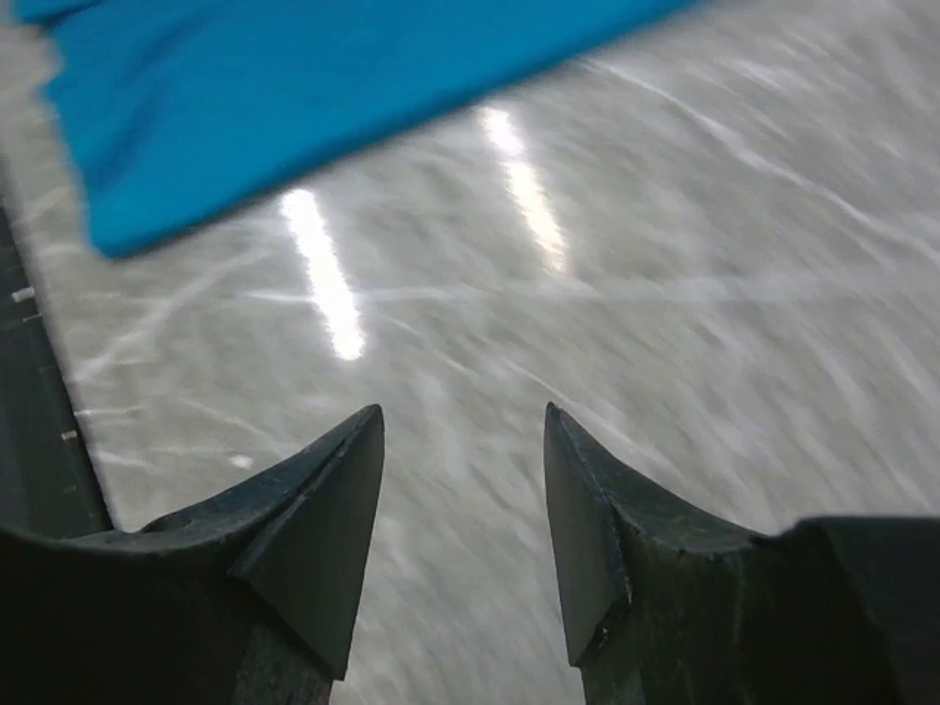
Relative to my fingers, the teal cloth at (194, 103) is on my left.
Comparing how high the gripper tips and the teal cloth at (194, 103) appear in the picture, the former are lower.
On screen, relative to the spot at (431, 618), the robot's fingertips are higher.
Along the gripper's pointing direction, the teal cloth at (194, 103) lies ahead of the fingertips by 20.3cm.
